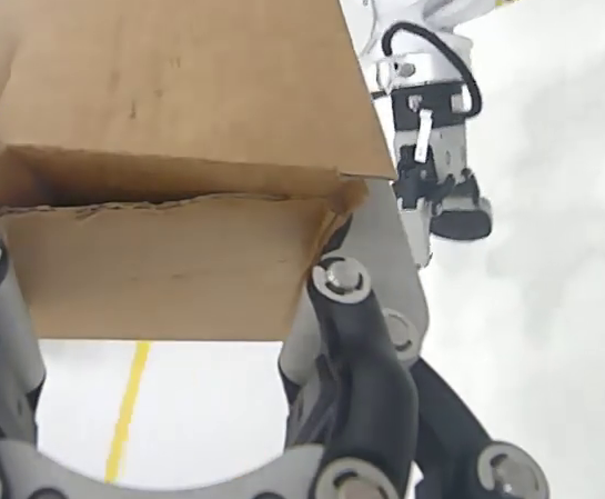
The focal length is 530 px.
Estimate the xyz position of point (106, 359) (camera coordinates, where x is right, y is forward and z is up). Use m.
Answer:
(-0.878, 2.406, -0.515)

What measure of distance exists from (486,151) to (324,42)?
605 mm

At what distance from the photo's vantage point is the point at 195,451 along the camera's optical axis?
1817 millimetres

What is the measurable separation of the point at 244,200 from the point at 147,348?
223.5 cm

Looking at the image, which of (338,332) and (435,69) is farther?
(435,69)

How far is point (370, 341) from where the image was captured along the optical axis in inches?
3.52

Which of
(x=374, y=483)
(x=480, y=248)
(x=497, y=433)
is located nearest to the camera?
(x=374, y=483)

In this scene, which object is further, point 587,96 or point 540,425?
point 587,96

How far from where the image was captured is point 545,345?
57.6cm

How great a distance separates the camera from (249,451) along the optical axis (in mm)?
1672

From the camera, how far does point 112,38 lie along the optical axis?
0.105m

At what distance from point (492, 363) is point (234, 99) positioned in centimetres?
55.3

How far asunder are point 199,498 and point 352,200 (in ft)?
0.194

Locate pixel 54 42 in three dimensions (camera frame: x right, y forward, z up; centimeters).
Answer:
(-5.1, 10.0, 4.3)

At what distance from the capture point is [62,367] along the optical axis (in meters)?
2.666

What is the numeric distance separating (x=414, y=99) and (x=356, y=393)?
1.330 feet

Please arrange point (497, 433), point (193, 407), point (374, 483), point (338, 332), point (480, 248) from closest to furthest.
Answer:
1. point (374, 483)
2. point (338, 332)
3. point (497, 433)
4. point (480, 248)
5. point (193, 407)

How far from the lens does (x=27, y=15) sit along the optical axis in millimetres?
102

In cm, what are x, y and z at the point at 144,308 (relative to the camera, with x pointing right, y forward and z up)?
(-3.5, 12.0, -1.4)

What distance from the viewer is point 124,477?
2.013 metres

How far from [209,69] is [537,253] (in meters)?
0.561

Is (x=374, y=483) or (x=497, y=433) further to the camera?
(x=497, y=433)

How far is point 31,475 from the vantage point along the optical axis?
6.2 centimetres
